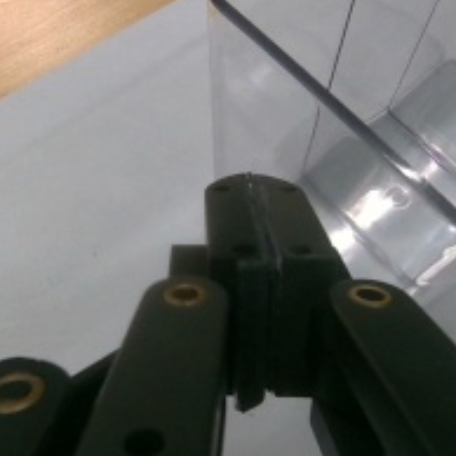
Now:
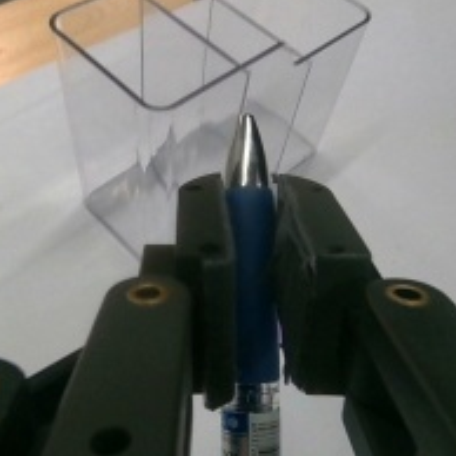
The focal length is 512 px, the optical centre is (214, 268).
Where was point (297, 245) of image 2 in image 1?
on the gripper
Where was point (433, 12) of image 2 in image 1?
out of view
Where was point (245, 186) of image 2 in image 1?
moved
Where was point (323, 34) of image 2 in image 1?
out of view
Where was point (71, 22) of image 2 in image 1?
out of view
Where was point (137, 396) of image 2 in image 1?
on the gripper
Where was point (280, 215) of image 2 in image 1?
on the gripper
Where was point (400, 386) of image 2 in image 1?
on the gripper
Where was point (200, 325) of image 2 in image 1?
on the gripper
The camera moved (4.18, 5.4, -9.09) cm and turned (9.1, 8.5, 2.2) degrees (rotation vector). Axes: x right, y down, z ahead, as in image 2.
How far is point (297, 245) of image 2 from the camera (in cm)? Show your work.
In image 1: it moves with the camera, so can't triangulate
Estimated depth: about 9.1 cm
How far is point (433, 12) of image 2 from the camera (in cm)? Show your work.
In image 1: out of view, so can't triangulate
Estimated depth: about 38.2 cm
